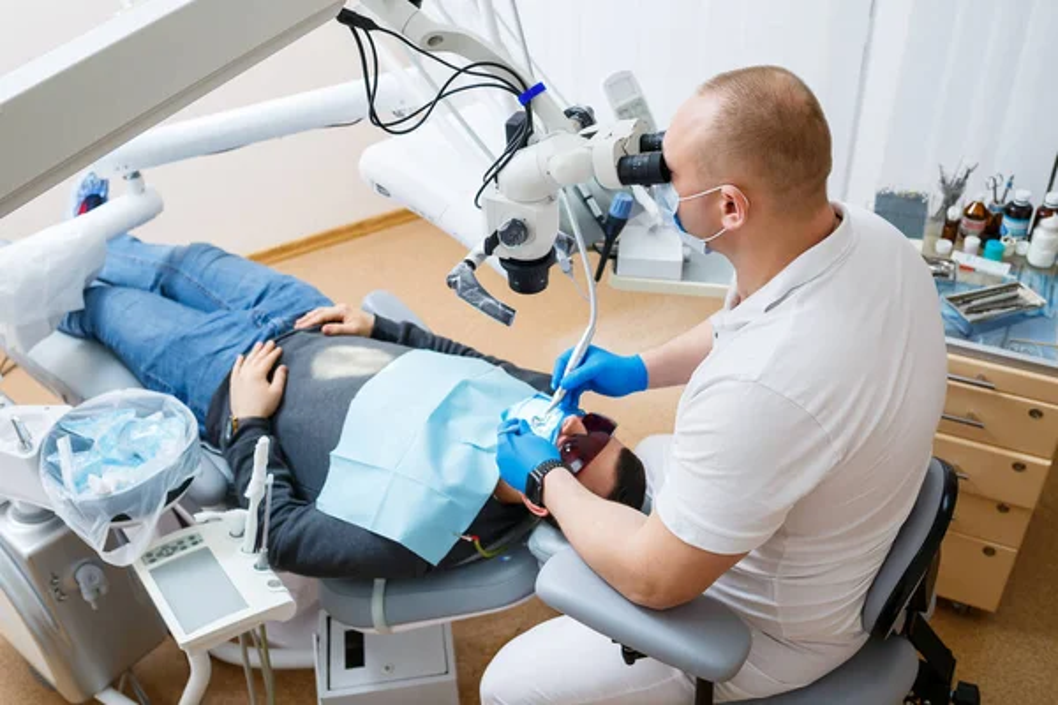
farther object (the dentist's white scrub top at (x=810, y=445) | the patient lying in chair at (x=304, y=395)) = The patient lying in chair.
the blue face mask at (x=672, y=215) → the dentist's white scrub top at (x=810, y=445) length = 0.34 meters.
